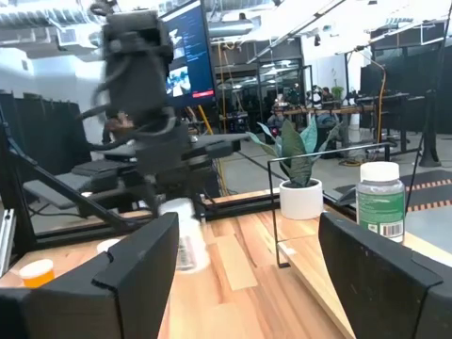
Question: does the gripper need to shift right to line up with the green label at (379, 207)
Format: JSON
Answer: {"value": true}

Question: does the gripper need to shift right to line up with the cap at (379, 170)
Format: JSON
Answer: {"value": true}

Question: Where along the depth axis is the cap at (379, 170), counting from the camera? Use meters. A rough figure will do. Format: JSON
Answer: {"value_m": 0.42}

Question: Give the along-axis distance from the fingertip plane to the green label at (379, 207). Use meters. A rough figure will do. Format: JSON
Answer: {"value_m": 0.28}

